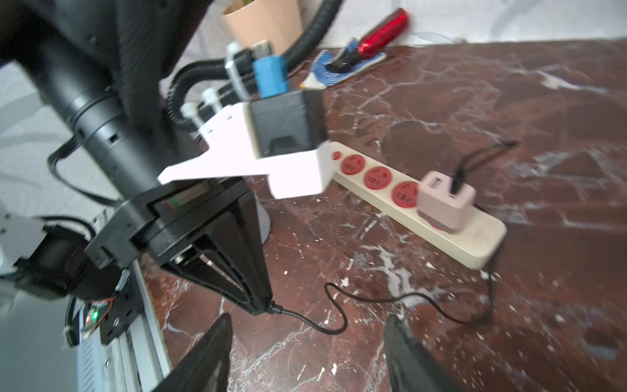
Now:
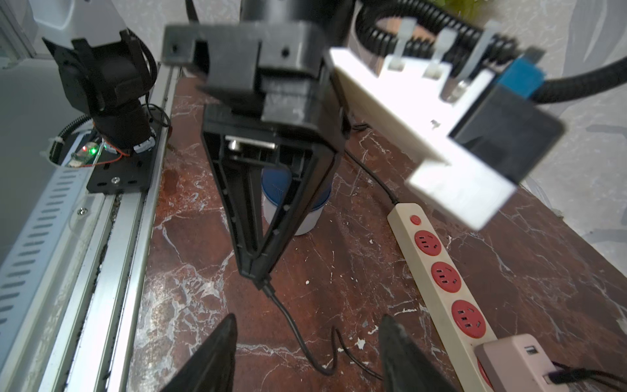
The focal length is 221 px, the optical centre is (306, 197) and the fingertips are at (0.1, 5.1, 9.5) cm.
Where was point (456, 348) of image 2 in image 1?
[413, 223]
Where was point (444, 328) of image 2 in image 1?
[399, 216]
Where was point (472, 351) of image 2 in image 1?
[419, 216]
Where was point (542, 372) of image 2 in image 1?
[447, 192]
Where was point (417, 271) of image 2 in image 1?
[360, 192]
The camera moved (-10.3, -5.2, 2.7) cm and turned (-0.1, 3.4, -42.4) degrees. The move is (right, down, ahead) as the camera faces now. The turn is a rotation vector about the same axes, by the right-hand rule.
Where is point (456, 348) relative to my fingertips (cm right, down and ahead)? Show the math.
Same point in image 1: (413, 223)
Lens distortion: small
With the camera's turn undone = (413, 223) rotated by (0.1, -3.4, 42.4) degrees = (354, 281)
Shift in x = 354 - 456 = -102 px
Pixels from centre = 354 - 306 = 48 px
Depth = (focal length · move right - pixels from centre · move ahead) / shift = (221 · (-10.3) - 48 · 2.7) / (-102) = (-2276.3 - 129.6) / (-102) = -2405.9 / (-102) = 23.6 cm
Right of the camera ≈ 16.2 cm
Down from the camera ≈ 15.0 cm
From the fingertips = (right, down, depth) - fingertips = (16.2, 15.0, 23.6) - (0.1, 5.1, 9.5) = (16.1, 9.9, 14.1) cm
Between the fingers? no
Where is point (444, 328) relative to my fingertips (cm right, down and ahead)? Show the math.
Same point in image 1: (399, 216)
Lens distortion: small
With the camera's turn undone = (399, 216) rotated by (0.1, -3.4, 42.4) degrees = (349, 267)
Shift in x = 349 - 444 = -95 px
Pixels from centre = 349 - 306 = 43 px
Depth = (focal length · move right - pixels from centre · move ahead) / shift = (221 · (-10.3) - 43 · 2.7) / (-95) = (-2276.3 - 116.1) / (-95) = -2392.4 / (-95) = 25.2 cm
Right of the camera ≈ 15.8 cm
Down from the camera ≈ 13.9 cm
From the fingertips = (right, down, depth) - fingertips = (15.8, 13.9, 25.2) - (0.1, 5.1, 9.5) = (15.7, 8.8, 15.7) cm
Between the fingers? no
